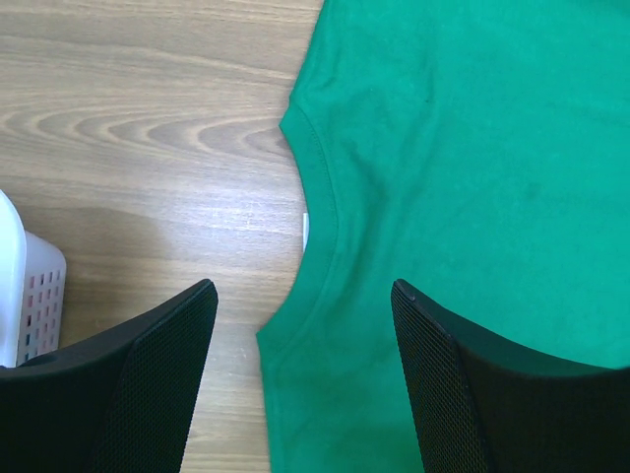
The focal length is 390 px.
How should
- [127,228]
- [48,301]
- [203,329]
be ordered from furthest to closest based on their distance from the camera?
[127,228] > [48,301] > [203,329]

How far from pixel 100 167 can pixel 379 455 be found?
0.951 ft

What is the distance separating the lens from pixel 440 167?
28.5 cm

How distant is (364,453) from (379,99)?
0.852ft

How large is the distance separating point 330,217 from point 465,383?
0.684 ft

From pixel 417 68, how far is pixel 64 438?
29.8 centimetres

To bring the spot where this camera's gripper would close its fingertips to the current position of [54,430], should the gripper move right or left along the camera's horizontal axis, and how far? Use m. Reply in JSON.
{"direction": "left", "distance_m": 0.036}

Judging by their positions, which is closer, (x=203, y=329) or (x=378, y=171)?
(x=203, y=329)

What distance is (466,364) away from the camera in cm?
7.7

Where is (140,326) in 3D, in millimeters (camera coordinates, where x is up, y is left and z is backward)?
(-21, 44, -96)

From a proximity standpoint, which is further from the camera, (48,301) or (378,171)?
(378,171)

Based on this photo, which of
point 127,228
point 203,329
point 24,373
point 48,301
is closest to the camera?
point 24,373

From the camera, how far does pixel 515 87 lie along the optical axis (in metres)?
0.29

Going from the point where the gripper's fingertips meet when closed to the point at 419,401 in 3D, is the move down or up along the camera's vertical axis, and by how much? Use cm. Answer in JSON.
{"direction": "down", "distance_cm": 3.0}

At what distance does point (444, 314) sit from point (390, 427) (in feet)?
0.69

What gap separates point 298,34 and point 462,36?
0.404 ft

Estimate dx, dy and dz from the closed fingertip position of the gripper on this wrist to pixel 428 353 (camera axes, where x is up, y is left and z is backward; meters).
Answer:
(-0.013, -0.035, 0.047)

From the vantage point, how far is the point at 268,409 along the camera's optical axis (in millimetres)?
275

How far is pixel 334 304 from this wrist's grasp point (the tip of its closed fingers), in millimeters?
133

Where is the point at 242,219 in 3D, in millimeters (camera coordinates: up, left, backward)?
(16, 54, -277)

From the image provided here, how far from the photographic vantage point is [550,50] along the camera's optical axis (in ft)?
0.95

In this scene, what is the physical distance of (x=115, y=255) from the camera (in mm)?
272

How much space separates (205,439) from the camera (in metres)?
0.27

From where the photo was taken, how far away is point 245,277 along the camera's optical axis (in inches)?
10.91

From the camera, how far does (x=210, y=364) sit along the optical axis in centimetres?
27.5

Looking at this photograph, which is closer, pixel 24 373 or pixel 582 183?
pixel 24 373

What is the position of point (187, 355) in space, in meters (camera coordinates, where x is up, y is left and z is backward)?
(-0.035, 0.040, -0.118)
